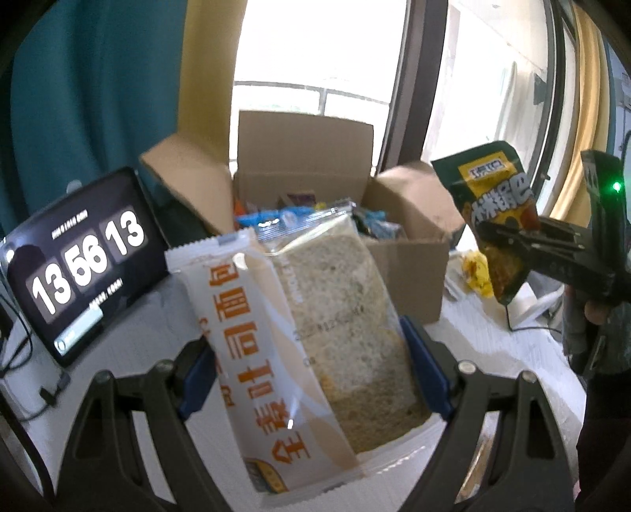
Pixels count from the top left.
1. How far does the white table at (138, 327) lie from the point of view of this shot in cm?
About 24.2 cm.
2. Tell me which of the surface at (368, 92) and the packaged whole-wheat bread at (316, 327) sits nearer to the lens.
That's the packaged whole-wheat bread at (316, 327).
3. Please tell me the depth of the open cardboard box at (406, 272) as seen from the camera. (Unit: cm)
The camera is 26.1 cm from the open cardboard box at (406, 272).
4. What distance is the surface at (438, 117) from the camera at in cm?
Maybe 172.7 cm.
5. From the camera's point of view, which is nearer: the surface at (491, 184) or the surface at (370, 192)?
The surface at (491, 184) is nearer.
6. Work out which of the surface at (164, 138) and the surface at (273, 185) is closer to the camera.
The surface at (164, 138).
